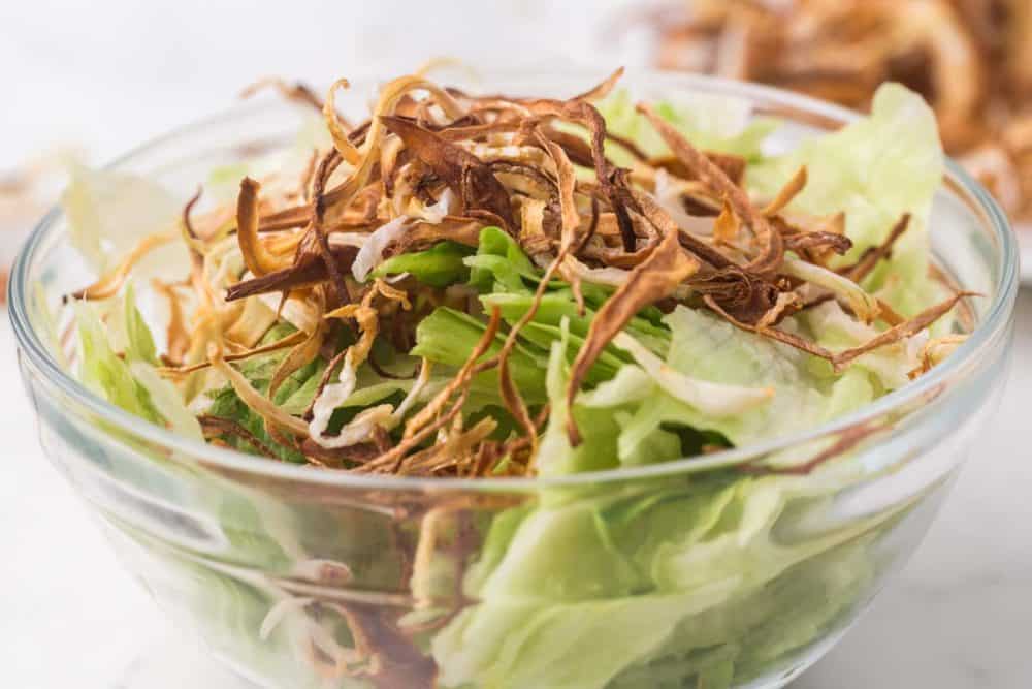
The salad seen at column 523, row 283 appears at a camera distance of 357 millimetres.
